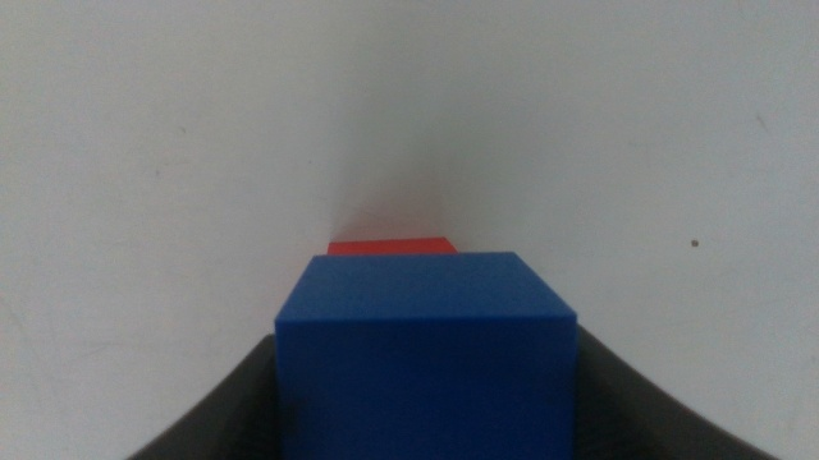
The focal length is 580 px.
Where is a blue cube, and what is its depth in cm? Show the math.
Pixel: (428, 339)
Endpoints: (278, 356), (575, 356)
Apparent size = 575 - 278 = 297 px
Physical size ~ 5.2 cm
Distance from the camera = focal length * physical size / apparent size = 580 * 5.2 / 297 = 10.2 cm
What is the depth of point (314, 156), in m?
0.233
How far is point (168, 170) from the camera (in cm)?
22.9
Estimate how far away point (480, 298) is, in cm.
11.1
